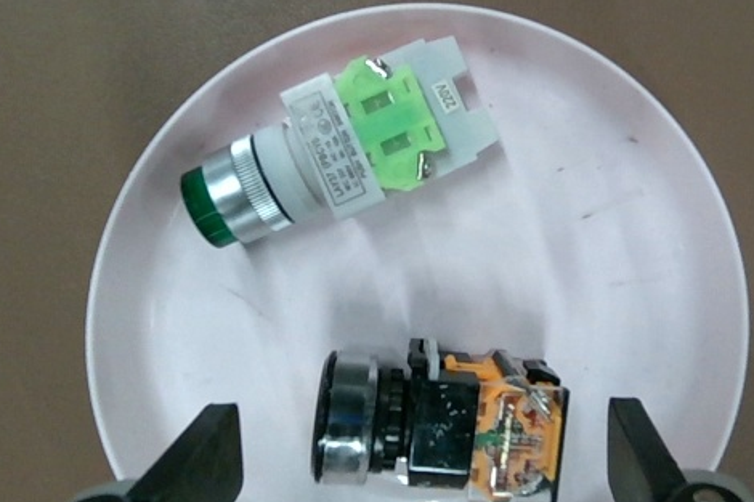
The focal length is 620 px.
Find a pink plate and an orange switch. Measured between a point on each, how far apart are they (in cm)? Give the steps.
Pink plate: pixel (637, 204), depth: about 19.2 cm
Orange switch: pixel (446, 417), depth: about 16.5 cm
Gap in the image plane: about 8.1 cm
Depth gap = 19.2 - 16.5 = 2.7 cm
Straight-line distance = sqrt(gap in the image plane^2 + depth gap^2) = sqrt(8.1^2 + 2.7^2) = 8.5 cm
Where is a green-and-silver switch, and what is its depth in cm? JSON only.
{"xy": [352, 145], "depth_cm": 16.0}
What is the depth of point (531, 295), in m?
0.19
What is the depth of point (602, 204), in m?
0.19
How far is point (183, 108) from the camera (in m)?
0.17
